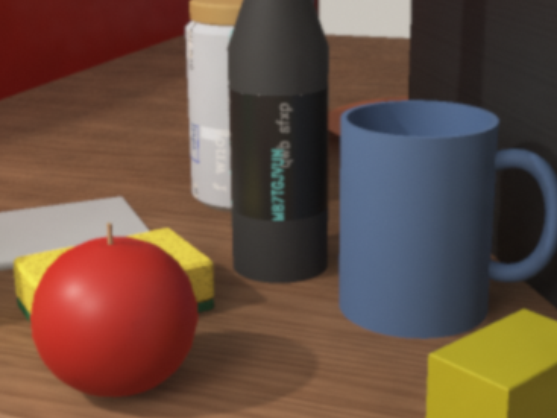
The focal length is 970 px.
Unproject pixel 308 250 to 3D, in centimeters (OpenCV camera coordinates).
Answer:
(1.8, 2.4, 58.5)

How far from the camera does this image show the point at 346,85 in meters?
1.118

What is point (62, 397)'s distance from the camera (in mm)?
462

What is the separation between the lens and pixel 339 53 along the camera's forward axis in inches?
51.69

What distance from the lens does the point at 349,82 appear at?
1134mm

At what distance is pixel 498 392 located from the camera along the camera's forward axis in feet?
1.251

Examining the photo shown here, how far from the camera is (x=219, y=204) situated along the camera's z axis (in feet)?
2.305

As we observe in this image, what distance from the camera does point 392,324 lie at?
51.8 centimetres

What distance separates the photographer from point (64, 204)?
72.2cm

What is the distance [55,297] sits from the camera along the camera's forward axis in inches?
17.01
